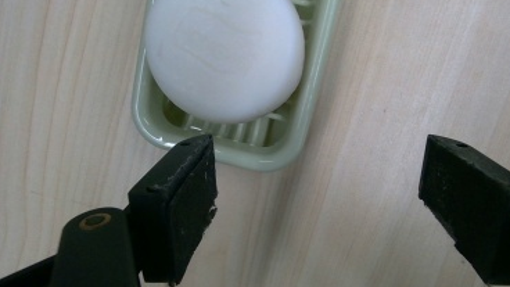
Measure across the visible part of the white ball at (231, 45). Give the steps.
Physical size ≈ 6.3 cm
Edge pixels: (146, 45), (302, 45)
Apparent size = 302 - 146 = 156 px
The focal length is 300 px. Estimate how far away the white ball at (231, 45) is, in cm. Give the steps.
Distance = focal length * physical size / apparent size = 300 * 6.3 / 156 = 12.1 cm
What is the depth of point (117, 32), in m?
0.168
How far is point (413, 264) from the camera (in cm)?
18.4
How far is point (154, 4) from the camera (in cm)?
11.8
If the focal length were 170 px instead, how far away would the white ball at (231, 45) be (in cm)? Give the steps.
Distance = focal length * physical size / apparent size = 170 * 6.3 / 156 = 6.9 cm
